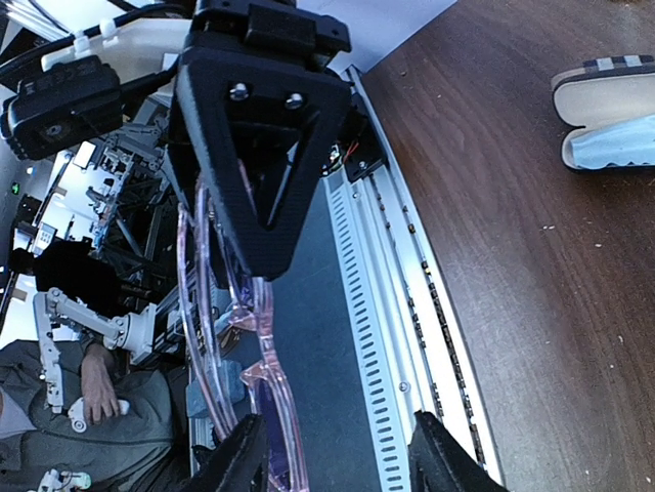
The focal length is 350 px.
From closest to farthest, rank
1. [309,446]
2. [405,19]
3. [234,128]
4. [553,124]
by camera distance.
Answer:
[234,128] < [553,124] < [309,446] < [405,19]

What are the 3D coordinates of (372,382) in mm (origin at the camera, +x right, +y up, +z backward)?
(44, -154, -363)

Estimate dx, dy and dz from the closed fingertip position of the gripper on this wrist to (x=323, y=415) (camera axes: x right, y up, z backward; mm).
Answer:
(-12, -155, -298)

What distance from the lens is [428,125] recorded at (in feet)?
1.480

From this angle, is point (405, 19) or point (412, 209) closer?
point (412, 209)

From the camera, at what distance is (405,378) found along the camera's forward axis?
33.8 cm

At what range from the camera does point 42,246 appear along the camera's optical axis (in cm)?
243.7

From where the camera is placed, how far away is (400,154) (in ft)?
1.542

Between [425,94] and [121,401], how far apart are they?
99.6 cm

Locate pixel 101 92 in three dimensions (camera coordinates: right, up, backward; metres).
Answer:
(-0.088, 0.057, -0.104)

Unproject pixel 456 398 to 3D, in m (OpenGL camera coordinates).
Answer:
(0.117, -0.146, -0.292)

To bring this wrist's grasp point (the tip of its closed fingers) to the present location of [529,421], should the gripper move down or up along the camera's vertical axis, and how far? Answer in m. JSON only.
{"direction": "down", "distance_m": 0.097}

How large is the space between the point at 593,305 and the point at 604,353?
0.042 m

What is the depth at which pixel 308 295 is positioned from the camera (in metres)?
0.492

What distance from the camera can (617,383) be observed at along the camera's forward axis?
7.71 inches

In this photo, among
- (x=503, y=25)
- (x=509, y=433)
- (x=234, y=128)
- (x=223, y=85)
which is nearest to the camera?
(x=223, y=85)

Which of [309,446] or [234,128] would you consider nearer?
[234,128]

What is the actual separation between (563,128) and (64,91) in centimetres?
41.3

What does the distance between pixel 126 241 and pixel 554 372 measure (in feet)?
12.532

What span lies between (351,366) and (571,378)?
9.60 inches

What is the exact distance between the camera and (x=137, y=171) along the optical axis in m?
3.484

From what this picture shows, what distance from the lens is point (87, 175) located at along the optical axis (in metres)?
3.142

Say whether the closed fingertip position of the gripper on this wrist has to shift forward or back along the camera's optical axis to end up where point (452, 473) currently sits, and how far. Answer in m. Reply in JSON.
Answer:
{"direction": "back", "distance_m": 0.033}

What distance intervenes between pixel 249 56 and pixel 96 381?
0.965 meters

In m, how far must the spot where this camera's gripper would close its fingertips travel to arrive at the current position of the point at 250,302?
0.056

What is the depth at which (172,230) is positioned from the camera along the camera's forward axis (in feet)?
11.481

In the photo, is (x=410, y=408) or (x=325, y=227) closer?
(x=410, y=408)
